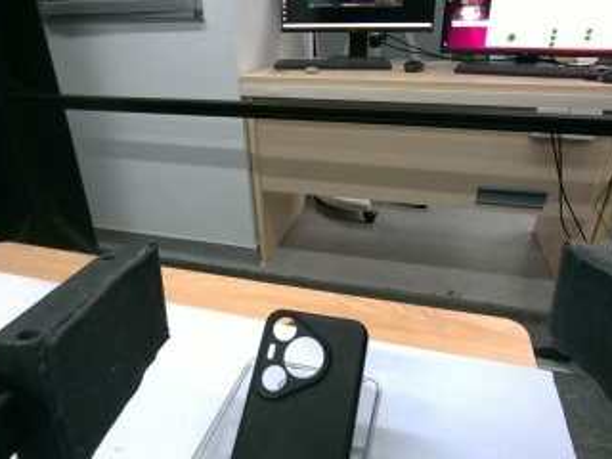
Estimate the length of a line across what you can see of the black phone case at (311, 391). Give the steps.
Physical size ≈ 7.5 cm
Endpoints: (251, 382), (359, 399)
Size in the image = √((359 − 251)² + (399 − 382)²) = 109 px
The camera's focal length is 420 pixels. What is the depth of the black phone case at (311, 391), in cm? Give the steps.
Depth = focal length × physical size / size in the image = 420 × 7.5 / 109 = 28.9 cm
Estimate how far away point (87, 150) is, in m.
1.70
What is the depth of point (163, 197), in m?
1.70
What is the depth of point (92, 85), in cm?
154.4
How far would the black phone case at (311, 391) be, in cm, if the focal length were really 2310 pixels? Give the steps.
Depth = focal length × physical size / size in the image = 2310 × 7.5 / 109 = 158.9 cm
